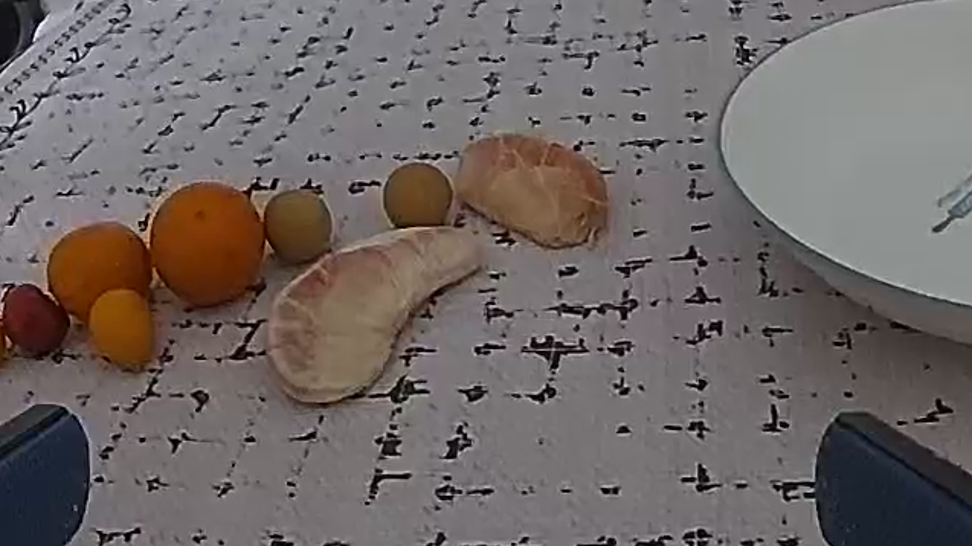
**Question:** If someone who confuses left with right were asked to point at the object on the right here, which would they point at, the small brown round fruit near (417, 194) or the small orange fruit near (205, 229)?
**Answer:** The small orange fruit.

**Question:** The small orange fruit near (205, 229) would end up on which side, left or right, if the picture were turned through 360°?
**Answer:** Left.

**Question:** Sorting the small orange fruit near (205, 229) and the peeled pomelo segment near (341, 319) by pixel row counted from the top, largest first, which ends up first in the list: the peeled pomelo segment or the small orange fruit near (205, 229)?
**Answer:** The peeled pomelo segment.

